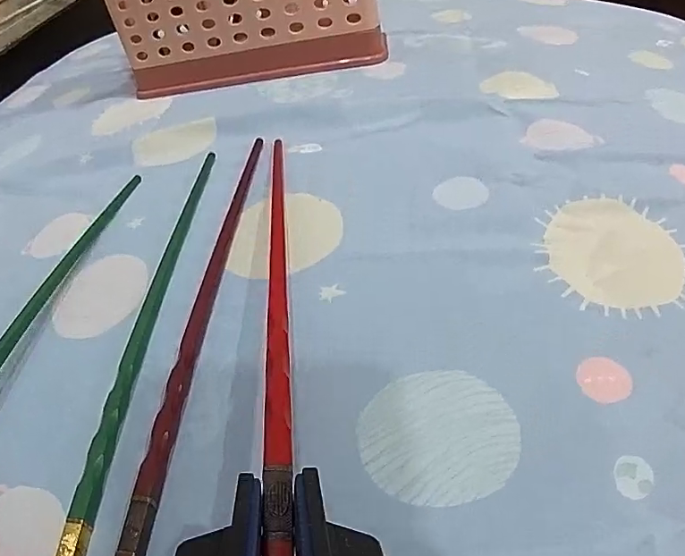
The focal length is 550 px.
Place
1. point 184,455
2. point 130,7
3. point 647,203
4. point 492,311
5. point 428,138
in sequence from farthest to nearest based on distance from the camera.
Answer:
point 130,7 → point 428,138 → point 647,203 → point 492,311 → point 184,455

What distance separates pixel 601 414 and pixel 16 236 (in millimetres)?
295

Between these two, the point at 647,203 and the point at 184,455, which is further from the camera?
the point at 647,203

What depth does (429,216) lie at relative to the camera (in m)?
0.230

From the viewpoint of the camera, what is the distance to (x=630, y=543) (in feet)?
0.409

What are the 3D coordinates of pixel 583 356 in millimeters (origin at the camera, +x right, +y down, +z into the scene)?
(81, 24, 172)

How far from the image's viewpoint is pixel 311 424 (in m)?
0.167

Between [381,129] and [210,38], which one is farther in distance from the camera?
[210,38]

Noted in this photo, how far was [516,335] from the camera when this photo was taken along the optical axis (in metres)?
0.181

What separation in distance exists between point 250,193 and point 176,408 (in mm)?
119

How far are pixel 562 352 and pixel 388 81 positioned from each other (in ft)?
0.720

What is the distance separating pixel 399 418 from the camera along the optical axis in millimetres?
164

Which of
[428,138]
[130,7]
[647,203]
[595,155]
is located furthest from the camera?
[130,7]

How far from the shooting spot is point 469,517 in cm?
13.9

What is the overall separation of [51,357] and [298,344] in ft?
0.341

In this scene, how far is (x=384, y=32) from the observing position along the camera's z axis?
40.3cm

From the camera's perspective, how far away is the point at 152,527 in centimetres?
14.5

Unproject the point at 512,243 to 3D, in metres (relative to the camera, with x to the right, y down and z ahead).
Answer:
(0.067, -0.015, 0.213)

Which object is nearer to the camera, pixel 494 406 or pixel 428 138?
pixel 494 406

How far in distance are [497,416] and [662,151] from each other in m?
0.187

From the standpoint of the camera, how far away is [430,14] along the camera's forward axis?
427 millimetres

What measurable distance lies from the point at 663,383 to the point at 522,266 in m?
0.069

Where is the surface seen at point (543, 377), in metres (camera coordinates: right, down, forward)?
(0.065, 0.030, 0.168)
